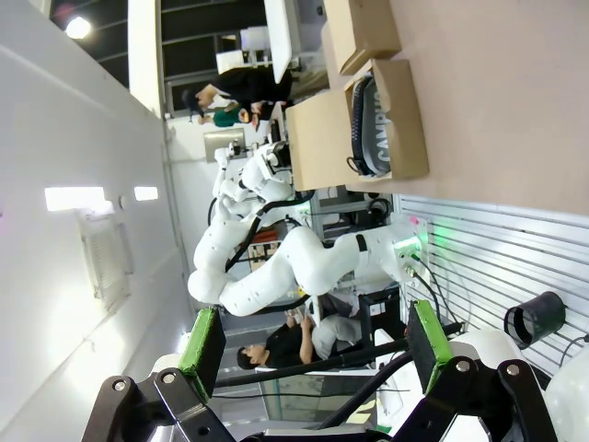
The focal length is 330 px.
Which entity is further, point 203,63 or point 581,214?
point 203,63

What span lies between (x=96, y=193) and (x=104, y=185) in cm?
25.7

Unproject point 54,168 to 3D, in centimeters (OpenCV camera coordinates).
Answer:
(-193.2, -48.4, 220.3)

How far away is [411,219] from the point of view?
100.1cm

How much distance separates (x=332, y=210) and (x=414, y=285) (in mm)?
1575

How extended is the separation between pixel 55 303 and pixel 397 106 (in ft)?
8.019

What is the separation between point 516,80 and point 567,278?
353 mm

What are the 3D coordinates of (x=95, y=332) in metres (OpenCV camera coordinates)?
(-1.683, 0.884, 2.406)

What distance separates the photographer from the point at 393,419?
109.3 centimetres

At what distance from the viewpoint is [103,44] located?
4817 millimetres

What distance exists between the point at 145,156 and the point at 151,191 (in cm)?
55.9

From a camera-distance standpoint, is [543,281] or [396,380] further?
[396,380]

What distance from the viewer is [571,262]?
0.438 m

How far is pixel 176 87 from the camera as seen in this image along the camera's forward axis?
5770 mm

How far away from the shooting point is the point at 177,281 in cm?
541.2

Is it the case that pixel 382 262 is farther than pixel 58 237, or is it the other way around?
pixel 58 237

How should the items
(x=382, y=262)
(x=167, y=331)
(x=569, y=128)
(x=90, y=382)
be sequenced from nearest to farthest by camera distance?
1. (x=569, y=128)
2. (x=382, y=262)
3. (x=90, y=382)
4. (x=167, y=331)

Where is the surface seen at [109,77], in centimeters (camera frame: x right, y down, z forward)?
(-232.3, -188.1, 348.1)

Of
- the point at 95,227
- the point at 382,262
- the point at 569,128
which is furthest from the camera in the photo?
the point at 95,227

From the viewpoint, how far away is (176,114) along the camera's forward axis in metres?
5.848

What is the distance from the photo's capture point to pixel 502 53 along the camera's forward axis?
363 mm

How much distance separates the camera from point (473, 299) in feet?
2.470

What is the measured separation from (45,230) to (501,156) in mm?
2637
